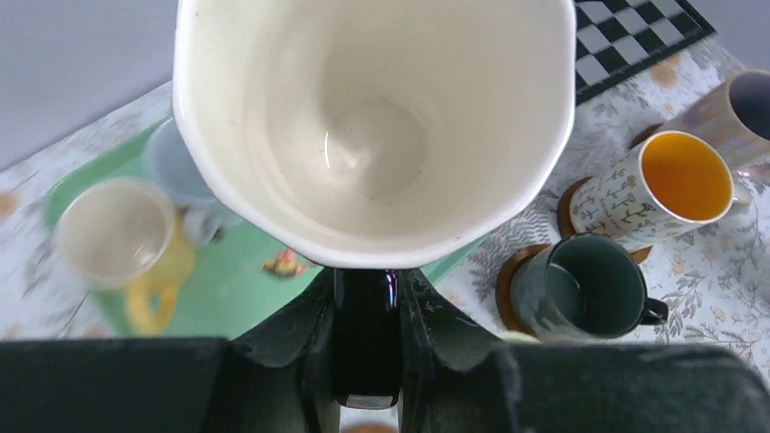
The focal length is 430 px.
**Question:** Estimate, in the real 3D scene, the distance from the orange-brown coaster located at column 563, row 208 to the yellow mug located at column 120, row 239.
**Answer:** About 43.2 centimetres

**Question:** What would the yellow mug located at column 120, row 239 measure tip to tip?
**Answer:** About 11.4 centimetres

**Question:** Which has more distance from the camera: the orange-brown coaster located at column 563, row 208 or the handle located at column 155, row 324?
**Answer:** The orange-brown coaster

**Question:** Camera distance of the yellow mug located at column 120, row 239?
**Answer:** About 33.5 centimetres

